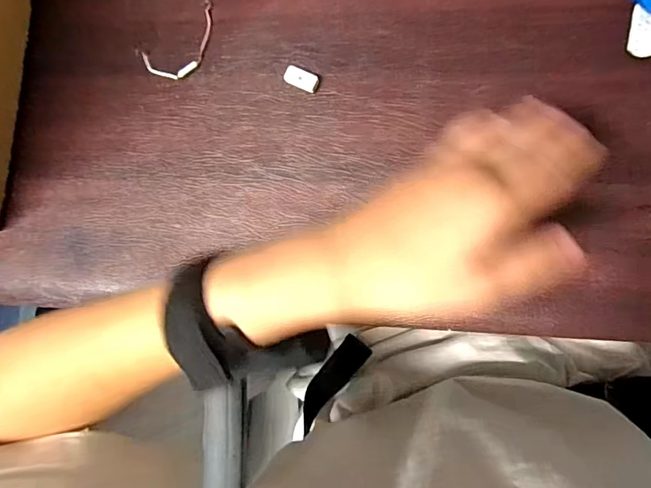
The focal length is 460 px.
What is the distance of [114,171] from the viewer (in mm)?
399

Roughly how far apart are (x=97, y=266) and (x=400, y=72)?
0.919 ft

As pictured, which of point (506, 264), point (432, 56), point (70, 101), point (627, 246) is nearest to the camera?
point (506, 264)

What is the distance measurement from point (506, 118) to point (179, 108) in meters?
0.259

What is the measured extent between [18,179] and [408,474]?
15.45 inches

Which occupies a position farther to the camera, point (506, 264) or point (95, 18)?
point (95, 18)

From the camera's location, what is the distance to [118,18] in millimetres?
408

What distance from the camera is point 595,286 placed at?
11.69 inches

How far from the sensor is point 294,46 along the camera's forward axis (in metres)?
0.369

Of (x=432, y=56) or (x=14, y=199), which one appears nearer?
(x=432, y=56)

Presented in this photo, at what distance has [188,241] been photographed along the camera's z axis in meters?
0.377

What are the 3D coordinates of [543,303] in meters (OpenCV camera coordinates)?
(0.149, 0.040, 0.301)

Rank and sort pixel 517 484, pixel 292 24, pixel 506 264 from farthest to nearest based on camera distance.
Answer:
pixel 292 24
pixel 517 484
pixel 506 264

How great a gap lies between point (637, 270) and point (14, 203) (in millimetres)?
491

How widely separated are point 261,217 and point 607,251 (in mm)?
251

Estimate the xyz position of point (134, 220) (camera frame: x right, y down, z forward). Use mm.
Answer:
(-148, -20, 392)

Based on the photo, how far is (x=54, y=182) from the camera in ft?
1.362

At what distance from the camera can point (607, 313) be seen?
0.295 meters

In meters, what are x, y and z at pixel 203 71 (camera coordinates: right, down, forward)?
(-0.096, -0.141, 0.387)

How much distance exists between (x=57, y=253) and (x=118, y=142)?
101 mm

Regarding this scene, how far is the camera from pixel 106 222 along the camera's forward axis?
39.6 centimetres

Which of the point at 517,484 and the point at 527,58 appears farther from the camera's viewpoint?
the point at 527,58

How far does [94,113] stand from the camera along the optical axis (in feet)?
1.329
